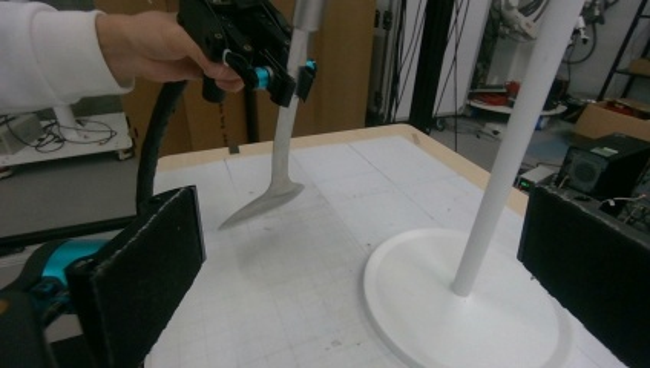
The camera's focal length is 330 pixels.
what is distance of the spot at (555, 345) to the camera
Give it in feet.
1.0 ft
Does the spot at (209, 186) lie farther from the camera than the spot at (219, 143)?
no
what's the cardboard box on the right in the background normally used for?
storing or shipping things
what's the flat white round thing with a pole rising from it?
a stand base
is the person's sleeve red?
no, it's white
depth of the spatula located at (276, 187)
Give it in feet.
1.0 ft
